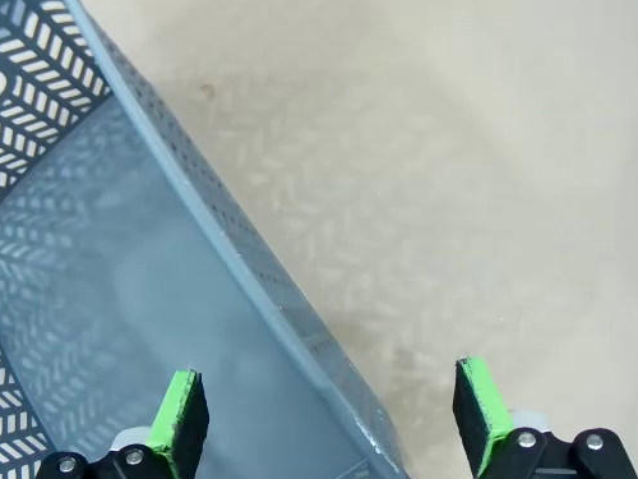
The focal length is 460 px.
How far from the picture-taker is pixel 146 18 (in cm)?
29.2

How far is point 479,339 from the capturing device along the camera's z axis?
0.771ft

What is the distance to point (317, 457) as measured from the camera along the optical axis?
236mm

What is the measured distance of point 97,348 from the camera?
0.260 meters

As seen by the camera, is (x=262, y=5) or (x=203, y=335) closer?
(x=203, y=335)

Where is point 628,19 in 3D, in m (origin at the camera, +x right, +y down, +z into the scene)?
(0.214, -0.148, 0.242)

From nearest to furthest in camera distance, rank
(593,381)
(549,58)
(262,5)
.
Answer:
(593,381)
(549,58)
(262,5)

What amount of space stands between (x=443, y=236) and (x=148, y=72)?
0.713 feet

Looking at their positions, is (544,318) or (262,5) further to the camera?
(262,5)

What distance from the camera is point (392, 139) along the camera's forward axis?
10.04 inches

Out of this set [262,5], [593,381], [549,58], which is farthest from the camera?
[262,5]

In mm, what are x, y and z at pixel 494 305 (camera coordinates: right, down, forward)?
(94, 36, 236)

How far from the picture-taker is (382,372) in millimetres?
240

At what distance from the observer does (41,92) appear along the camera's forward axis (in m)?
0.236

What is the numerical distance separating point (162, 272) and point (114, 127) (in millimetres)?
103

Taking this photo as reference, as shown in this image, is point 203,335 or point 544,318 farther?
point 203,335

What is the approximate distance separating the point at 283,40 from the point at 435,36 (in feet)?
0.311

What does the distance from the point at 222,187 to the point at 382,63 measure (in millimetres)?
120

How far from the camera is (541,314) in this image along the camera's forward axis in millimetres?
231

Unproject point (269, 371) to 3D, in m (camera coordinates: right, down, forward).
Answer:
(-0.027, 0.072, 0.245)

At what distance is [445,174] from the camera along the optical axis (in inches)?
9.78

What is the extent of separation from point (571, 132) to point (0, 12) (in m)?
0.321

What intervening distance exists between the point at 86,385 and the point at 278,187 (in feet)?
0.574
